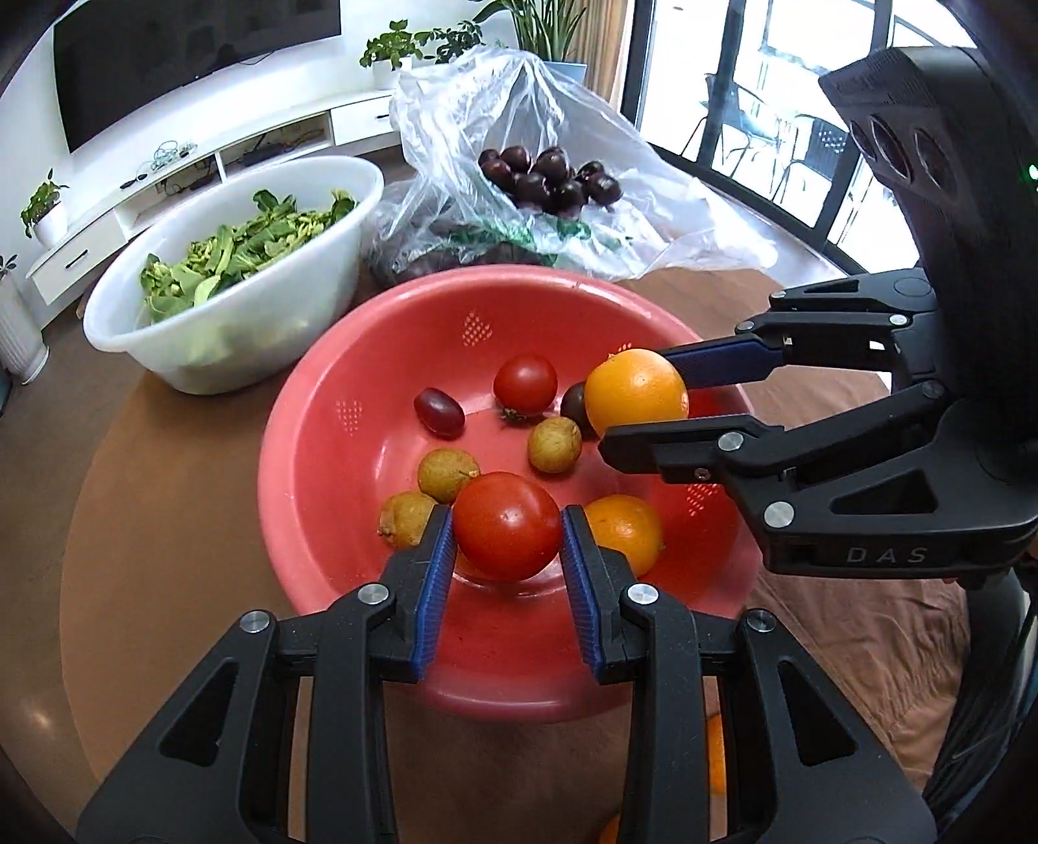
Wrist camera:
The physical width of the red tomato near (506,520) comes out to 0.032m.
